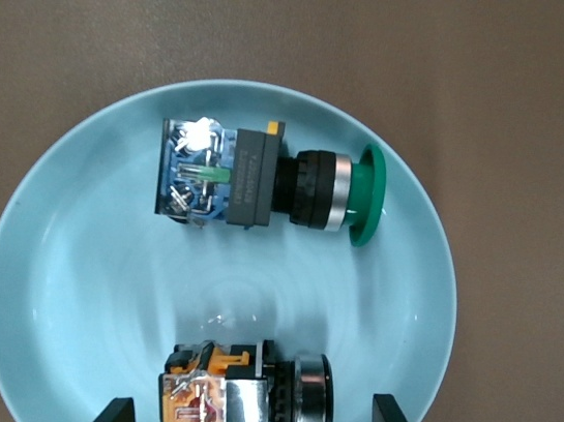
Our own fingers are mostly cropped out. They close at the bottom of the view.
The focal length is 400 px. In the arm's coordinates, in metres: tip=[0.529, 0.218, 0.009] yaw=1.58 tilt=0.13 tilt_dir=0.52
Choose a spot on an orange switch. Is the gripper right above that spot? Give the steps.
Orange switch: pixel (247, 398)
Going straight down, the gripper lands at: (256, 404)
Offset right in the image ≈ -0.003 m
Offset up in the image ≈ 0.009 m
Image right, in the arm's axes = (cos(yaw), sin(yaw)) = (cos(1.58), sin(1.58)) = (-0.009, 1.000)
Image up, in the arm's axes = (-sin(yaw), cos(yaw)) = (-1.000, -0.009)
Move = offset right · image right + offset up · image up = -0.003 · (-0.009, 1.000) + 0.009 · (-1.000, -0.009) = (-0.009, -0.003) m
Target = tip + move = (0.529, 0.218) + (-0.009, -0.003) = (0.520, 0.215) m
Distance to move = √((-0.009)² + (-0.003)²) = 0.009 m
Lined up (within 0.02 m)? 0.009 < 0.02, so yes
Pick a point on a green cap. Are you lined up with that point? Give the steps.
Green cap: pixel (367, 194)
Going straight down, the gripper lands at: (256, 404)
Offset right in the image ≈ 0.043 m
Offset up in the image ≈ 0.085 m
Image right, in the arm's axes = (cos(yaw), sin(yaw)) = (cos(1.58), sin(1.58)) = (-0.009, 1.000)
Image up, in the arm's axes = (-sin(yaw), cos(yaw)) = (-1.000, -0.009)
Move = offset right · image right + offset up · image up = 0.043 · (-0.009, 1.000) + 0.085 · (-1.000, -0.009) = (-0.085, 0.042) m
Target = tip + move = (0.529, 0.218) + (-0.085, 0.042) = (0.444, 0.260) m
Distance to move = √((-0.085)² + 0.042²) = 0.095 m
Lined up (within 0.02 m)? 0.095 ≥ 0.02, so no
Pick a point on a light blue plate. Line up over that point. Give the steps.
Light blue plate: pixel (52, 207)
Going straight down, the gripper lands at: (256, 404)
Offset right in the image ≈ -0.077 m
Offset up in the image ≈ 0.082 m
Image right, in the arm's axes = (cos(yaw), sin(yaw)) = (cos(1.58), sin(1.58)) = (-0.009, 1.000)
Image up, in the arm's axes = (-sin(yaw), cos(yaw)) = (-1.000, -0.009)
Move = offset right · image right + offset up · image up = -0.077 · (-0.009, 1.000) + 0.082 · (-1.000, -0.009) = (-0.081, -0.078) m
Target = tip + move = (0.529, 0.218) + (-0.081, -0.078) = (0.448, 0.140) m
Distance to move = √((-0.081)² + (-0.078)²) = 0.112 m
Lined up before moving (within 0.02 m)? 0.112 ≥ 0.02, so no
